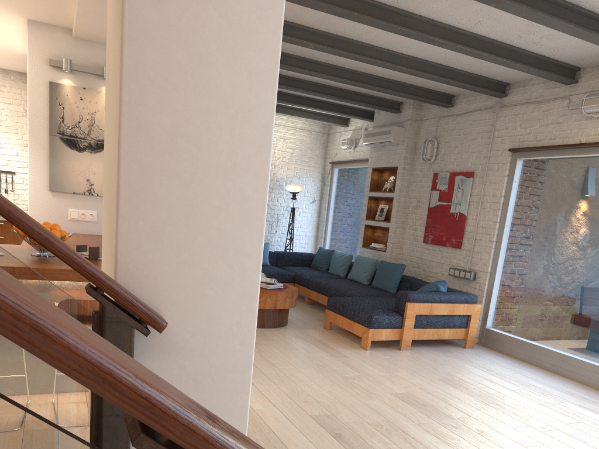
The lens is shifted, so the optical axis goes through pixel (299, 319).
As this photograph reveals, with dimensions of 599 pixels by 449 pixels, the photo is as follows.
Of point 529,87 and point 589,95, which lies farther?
point 529,87

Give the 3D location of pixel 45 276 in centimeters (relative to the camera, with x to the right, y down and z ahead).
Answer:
(-145, -24, 291)

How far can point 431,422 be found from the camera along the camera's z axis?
3659 mm

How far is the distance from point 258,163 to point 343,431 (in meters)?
2.22

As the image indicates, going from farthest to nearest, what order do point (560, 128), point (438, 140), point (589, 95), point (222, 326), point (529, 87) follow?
point (438, 140) → point (529, 87) → point (560, 128) → point (589, 95) → point (222, 326)

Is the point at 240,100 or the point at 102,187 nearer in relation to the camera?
the point at 240,100

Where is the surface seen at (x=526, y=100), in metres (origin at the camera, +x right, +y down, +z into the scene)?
(2.50, -2.41, 5.62)

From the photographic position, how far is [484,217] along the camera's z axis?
20.2 feet

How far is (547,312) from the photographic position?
18.0ft

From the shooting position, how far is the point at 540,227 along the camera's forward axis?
557 cm

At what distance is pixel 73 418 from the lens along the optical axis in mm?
1445

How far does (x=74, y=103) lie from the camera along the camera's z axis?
4903mm

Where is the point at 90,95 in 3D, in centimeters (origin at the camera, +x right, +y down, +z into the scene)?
(-203, -217, 494)

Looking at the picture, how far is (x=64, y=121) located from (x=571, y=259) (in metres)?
5.23

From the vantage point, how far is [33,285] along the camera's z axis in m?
1.32

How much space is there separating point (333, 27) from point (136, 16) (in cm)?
390

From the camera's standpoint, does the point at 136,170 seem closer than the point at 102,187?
Yes

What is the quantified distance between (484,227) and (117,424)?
5626mm

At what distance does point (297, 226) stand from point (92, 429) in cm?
866

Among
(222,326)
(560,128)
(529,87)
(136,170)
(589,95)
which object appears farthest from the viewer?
(529,87)

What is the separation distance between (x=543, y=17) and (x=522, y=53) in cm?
120

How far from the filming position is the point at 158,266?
1.50 meters

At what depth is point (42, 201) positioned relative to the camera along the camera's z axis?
16.4 ft
